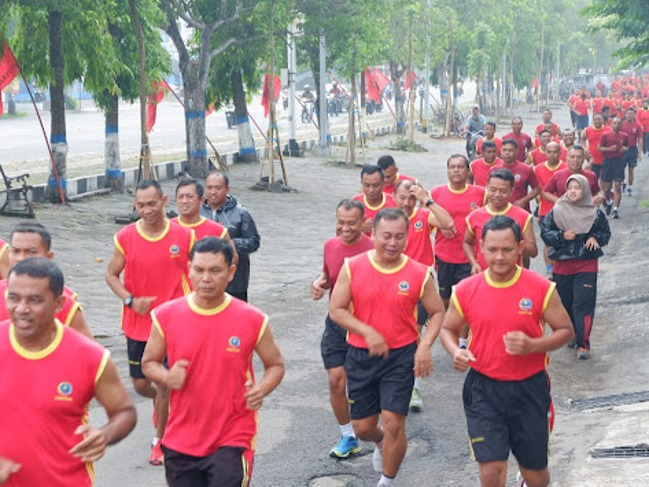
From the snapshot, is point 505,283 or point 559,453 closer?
point 505,283

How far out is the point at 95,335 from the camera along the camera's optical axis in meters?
12.2

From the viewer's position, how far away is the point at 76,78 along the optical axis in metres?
22.0

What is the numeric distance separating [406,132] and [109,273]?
40.0 m

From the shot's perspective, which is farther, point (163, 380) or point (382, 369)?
point (382, 369)

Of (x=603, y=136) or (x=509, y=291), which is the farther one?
(x=603, y=136)

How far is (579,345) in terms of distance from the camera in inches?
445

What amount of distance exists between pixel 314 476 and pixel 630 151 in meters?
16.0

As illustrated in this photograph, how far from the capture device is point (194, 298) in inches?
220

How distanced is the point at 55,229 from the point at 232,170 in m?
11.0

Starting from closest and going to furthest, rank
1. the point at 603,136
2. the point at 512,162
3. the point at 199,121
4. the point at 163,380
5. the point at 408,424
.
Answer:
the point at 163,380, the point at 408,424, the point at 512,162, the point at 603,136, the point at 199,121

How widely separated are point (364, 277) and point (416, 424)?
235cm

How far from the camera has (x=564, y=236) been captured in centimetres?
1083

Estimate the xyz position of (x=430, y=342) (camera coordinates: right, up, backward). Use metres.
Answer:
(0.59, -0.55, -6.65)

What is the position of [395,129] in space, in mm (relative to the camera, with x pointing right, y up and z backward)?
(2898, 4626, -48858)

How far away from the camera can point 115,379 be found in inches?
183

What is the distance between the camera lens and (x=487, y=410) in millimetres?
6129

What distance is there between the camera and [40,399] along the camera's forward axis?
14.7ft

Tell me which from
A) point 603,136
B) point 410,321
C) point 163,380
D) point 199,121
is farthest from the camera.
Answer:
point 199,121

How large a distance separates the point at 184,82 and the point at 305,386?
16.9 m

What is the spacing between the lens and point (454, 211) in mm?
10793

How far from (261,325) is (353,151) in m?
26.5

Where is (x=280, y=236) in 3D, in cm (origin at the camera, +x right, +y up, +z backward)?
(-74, 12, -2023)
